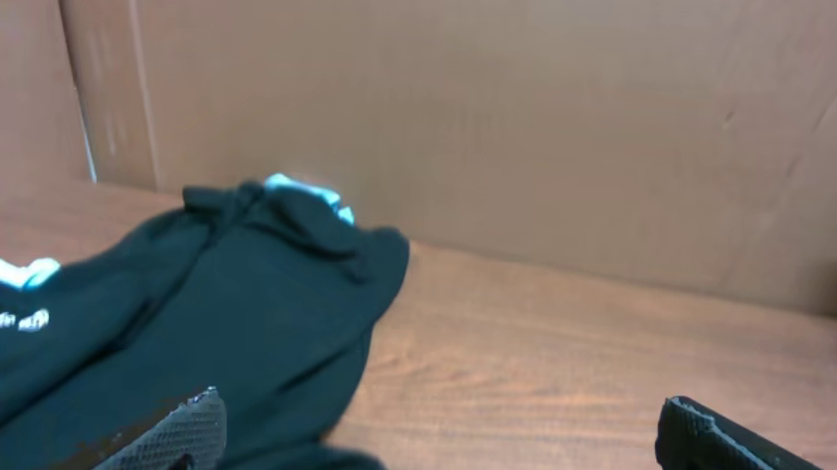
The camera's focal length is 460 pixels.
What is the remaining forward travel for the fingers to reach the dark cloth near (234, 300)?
286 mm

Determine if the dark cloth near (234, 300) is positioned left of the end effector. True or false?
true

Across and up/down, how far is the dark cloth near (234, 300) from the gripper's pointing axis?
194 mm to the left; 151 mm down

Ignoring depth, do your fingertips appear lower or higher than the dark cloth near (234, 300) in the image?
lower

